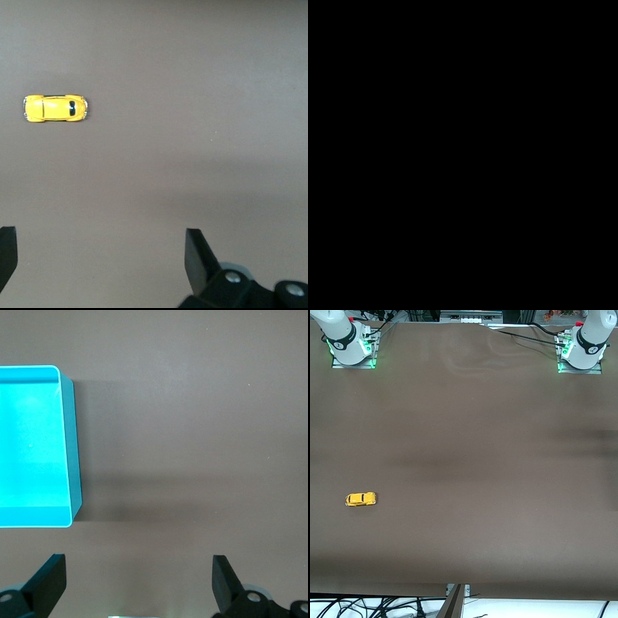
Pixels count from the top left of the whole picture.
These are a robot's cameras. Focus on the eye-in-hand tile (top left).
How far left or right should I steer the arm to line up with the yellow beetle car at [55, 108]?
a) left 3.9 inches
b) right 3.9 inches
a) left 3.9 inches
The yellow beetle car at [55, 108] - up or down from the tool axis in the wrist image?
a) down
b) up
b) up
